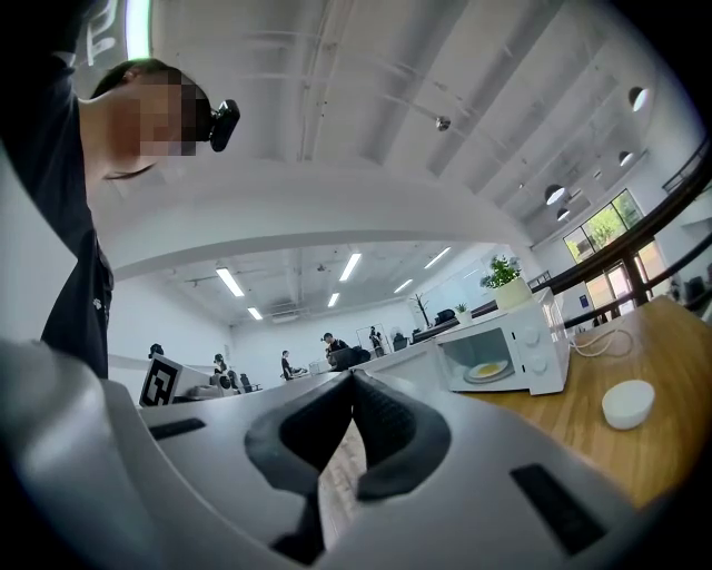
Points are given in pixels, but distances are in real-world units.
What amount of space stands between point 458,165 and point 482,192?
1124 millimetres

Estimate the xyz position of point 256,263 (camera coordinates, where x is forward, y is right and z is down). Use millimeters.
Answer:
(3201, -2070, -519)

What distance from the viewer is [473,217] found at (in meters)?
2.773

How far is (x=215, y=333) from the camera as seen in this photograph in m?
3.882

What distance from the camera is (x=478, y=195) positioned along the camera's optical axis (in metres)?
3.201

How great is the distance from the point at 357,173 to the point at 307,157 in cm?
70.1

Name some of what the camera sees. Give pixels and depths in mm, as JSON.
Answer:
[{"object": "food", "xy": [486, 370], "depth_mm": 497}]

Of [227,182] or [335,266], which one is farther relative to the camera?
[335,266]

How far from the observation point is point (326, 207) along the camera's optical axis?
1623mm

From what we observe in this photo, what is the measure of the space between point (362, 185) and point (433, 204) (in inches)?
48.53

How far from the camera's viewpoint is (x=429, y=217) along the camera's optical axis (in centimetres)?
218.3

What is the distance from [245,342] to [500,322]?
618.4 centimetres

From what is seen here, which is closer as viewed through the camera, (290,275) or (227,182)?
(227,182)

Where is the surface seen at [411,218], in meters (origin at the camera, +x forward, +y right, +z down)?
(2.010, 0.716, -0.892)

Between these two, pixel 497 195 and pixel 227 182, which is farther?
pixel 497 195

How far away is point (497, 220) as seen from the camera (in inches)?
130.90

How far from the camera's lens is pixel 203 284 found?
297.5cm

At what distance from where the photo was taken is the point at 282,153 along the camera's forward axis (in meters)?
1.685
